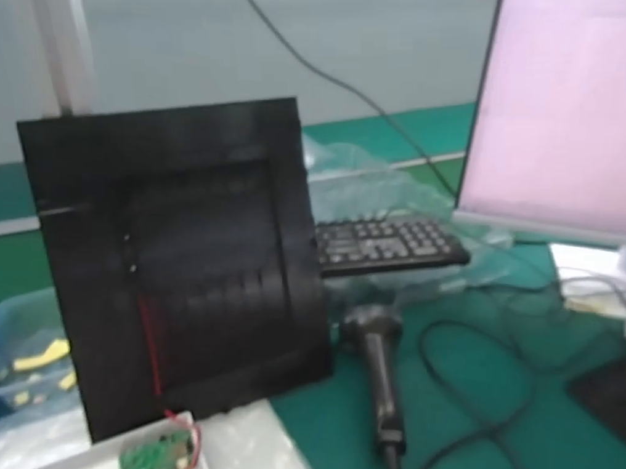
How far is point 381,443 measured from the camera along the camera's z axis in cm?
41.0

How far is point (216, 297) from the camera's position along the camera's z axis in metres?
0.441

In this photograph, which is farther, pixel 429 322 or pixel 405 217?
pixel 405 217

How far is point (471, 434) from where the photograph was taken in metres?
0.454

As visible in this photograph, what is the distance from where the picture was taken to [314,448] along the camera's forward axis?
46.7 cm

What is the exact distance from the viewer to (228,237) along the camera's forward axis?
1.428 feet

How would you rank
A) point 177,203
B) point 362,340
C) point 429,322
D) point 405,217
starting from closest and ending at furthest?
point 177,203 → point 362,340 → point 429,322 → point 405,217

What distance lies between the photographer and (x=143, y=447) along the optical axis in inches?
16.16

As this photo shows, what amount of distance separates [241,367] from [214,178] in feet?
0.648

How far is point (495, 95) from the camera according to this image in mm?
542

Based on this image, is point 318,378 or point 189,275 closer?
point 189,275

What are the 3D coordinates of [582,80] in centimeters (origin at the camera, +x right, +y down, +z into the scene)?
(29.6, -17.0, 52.1)

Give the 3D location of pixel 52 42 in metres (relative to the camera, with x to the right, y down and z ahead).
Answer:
(-0.204, -0.150, 0.341)

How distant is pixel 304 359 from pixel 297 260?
11.0 centimetres

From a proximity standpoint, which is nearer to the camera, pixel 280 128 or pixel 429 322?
pixel 280 128

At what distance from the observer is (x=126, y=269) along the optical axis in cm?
39.2

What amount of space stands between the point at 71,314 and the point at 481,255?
565mm

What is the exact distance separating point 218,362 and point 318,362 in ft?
0.369

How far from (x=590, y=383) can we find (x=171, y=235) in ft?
1.512

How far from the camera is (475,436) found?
0.452 meters

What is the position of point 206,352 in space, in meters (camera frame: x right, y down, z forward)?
(-0.107, 0.119, 0.445)

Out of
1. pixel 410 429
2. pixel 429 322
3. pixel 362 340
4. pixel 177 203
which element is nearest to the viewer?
pixel 177 203

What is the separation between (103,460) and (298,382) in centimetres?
20.3
